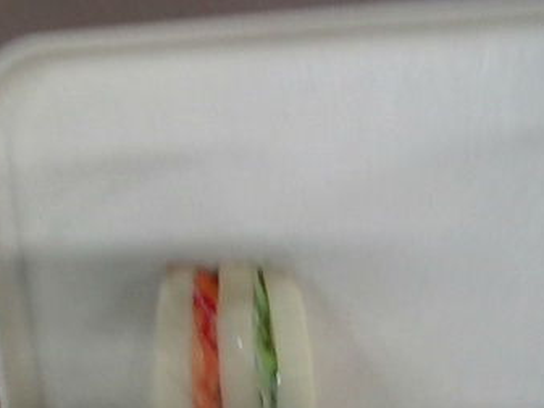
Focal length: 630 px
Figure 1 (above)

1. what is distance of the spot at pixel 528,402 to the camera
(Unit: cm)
21.7 centimeters.
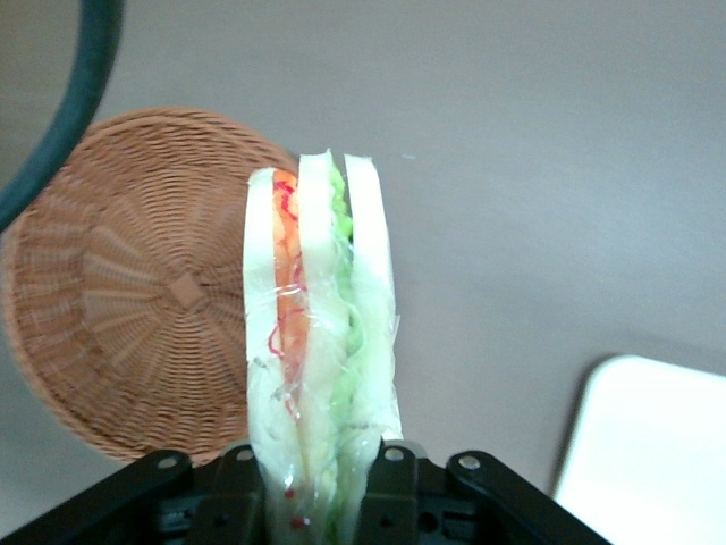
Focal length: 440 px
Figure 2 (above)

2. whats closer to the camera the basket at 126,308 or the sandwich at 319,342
The sandwich.
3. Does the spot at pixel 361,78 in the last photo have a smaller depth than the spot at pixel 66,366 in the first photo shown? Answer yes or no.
No.
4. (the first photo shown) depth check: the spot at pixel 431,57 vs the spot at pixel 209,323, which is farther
The spot at pixel 431,57.
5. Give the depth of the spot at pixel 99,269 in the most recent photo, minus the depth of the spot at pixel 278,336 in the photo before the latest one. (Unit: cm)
21.9 centimeters.
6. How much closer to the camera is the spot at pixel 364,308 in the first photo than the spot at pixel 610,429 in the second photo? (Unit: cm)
14.9 centimeters.
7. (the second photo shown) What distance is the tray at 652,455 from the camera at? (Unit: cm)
36.6 centimeters.
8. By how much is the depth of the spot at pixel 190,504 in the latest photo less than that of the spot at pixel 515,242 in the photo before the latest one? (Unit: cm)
11.0 centimeters.
